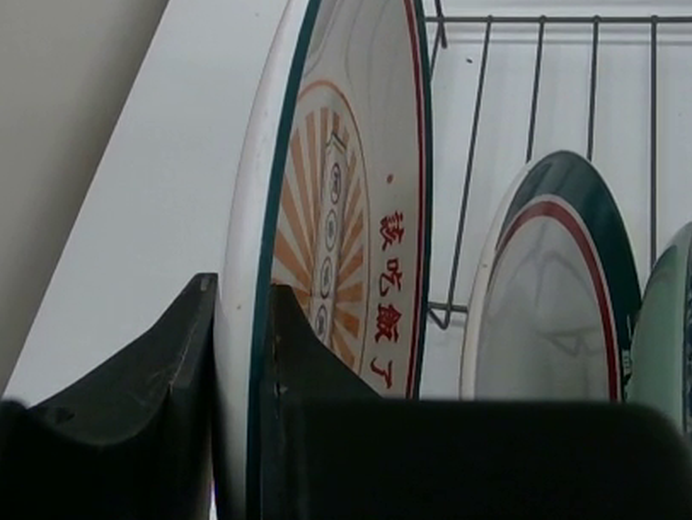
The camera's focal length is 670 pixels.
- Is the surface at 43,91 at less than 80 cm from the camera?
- yes
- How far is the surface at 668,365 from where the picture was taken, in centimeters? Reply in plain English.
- Close to 19.9 cm.
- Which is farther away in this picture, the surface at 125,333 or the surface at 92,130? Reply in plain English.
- My answer is the surface at 92,130.
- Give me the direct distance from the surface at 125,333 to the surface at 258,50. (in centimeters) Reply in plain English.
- Just about 22.0 cm.
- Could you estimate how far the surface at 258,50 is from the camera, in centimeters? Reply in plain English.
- About 46.8 cm.
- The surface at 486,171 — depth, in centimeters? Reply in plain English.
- The camera is 39.2 cm from the surface at 486,171.
